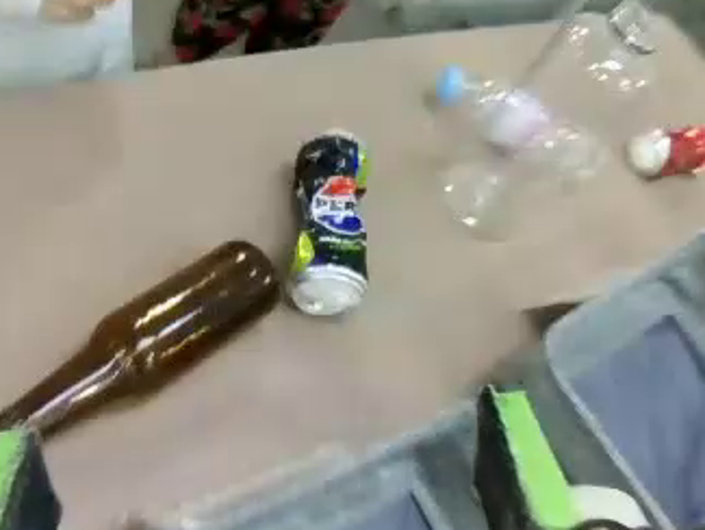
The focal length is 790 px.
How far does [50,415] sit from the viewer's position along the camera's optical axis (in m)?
0.399

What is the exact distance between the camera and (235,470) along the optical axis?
1.514 feet

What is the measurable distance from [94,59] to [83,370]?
329 mm

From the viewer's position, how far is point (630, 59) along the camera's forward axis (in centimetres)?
51.4

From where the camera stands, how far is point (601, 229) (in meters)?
0.731

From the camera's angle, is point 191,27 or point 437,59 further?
point 191,27

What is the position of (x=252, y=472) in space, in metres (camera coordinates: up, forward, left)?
(-0.126, 0.465, 0.058)

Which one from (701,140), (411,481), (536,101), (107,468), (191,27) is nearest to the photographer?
(107,468)

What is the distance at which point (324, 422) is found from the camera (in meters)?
0.504

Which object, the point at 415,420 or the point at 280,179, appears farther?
the point at 280,179

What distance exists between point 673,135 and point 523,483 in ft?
2.624

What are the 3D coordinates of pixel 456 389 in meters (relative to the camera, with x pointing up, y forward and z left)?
(-0.090, 0.562, -0.076)

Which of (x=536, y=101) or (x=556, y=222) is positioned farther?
(x=556, y=222)

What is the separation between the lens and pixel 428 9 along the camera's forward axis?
7.726 ft

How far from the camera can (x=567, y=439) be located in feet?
1.623

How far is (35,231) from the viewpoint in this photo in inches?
18.94

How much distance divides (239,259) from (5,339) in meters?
0.152

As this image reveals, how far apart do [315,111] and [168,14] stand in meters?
1.277

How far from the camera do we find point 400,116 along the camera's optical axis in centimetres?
69.1

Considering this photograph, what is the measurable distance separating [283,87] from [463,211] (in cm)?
18.2

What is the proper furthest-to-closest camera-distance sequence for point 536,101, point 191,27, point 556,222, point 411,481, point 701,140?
point 191,27
point 701,140
point 556,222
point 536,101
point 411,481

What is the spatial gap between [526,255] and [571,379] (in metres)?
0.117

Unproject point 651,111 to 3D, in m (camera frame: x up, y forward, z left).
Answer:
(0.178, 0.899, -0.368)
